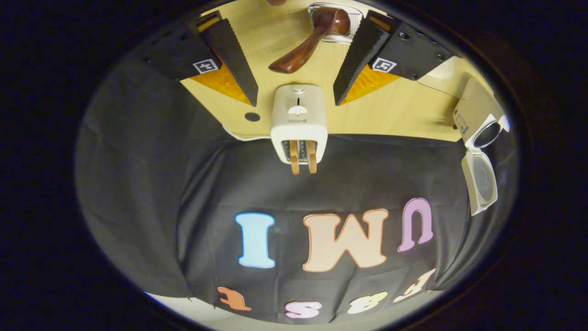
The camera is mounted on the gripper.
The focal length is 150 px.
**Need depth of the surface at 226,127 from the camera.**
52.6 cm

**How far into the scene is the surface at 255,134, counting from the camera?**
57.4 cm

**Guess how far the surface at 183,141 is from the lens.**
59.2 cm

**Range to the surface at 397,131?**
49.0 cm

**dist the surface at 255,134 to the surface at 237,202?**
32.9 cm

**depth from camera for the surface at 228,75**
8.2 cm

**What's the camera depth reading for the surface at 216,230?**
51.5 cm

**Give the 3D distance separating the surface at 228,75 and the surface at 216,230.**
66.4 cm

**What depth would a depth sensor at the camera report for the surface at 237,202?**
56.0 cm

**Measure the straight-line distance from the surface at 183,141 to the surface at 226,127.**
30.1 cm

